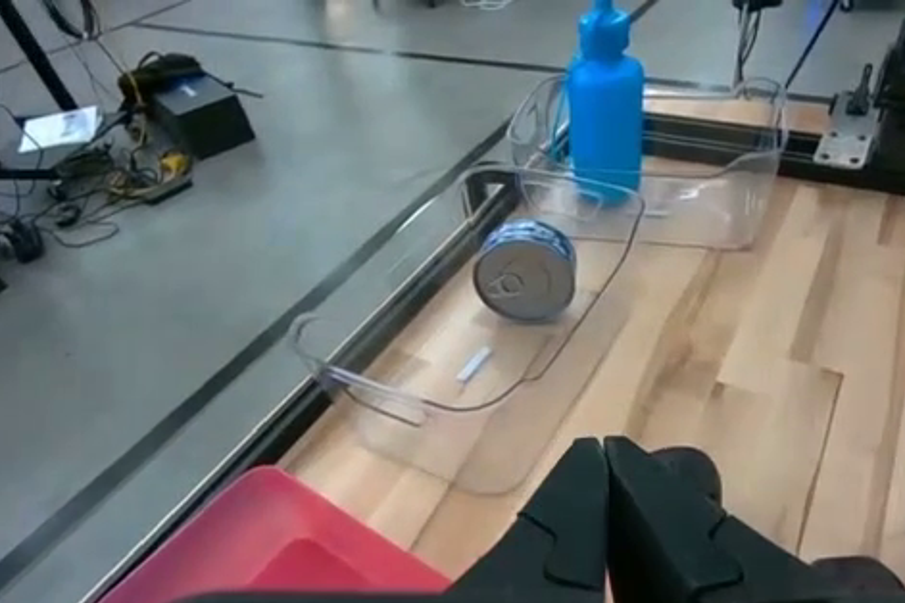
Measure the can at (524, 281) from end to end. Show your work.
Real size ≈ 8.8 cm
Edge pixels: (524, 219), (524, 321)
Size in the image = 321 − 219 = 102 px
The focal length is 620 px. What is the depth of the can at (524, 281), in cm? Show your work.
Depth = focal length × real size / size in the image = 620 × 8.8 / 102 = 53.5 cm
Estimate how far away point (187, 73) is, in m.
2.94
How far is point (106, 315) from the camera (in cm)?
205.2
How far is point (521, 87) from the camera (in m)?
3.06
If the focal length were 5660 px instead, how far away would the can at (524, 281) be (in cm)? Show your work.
Depth = focal length × real size / size in the image = 5660 × 8.8 / 102 = 488.3 cm
